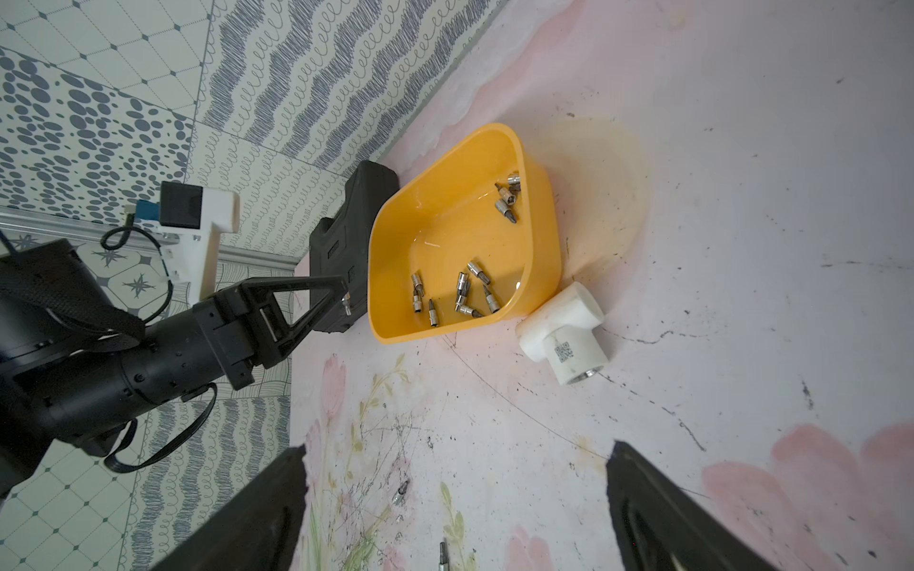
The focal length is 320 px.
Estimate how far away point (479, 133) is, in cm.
28.3
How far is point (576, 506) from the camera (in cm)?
24.3
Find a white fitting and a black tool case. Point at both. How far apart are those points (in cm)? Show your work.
White fitting: pixel (557, 338), depth ≈ 23.2 cm
Black tool case: pixel (341, 234), depth ≈ 49.6 cm
Gap in the image plane ≈ 27.0 cm
Depth gap = 49.6 − 23.2 = 26.4 cm
Distance = √(gap in the image plane² + depth gap²) = √(27.0² + 26.4²) = 37.8 cm
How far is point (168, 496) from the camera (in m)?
0.62
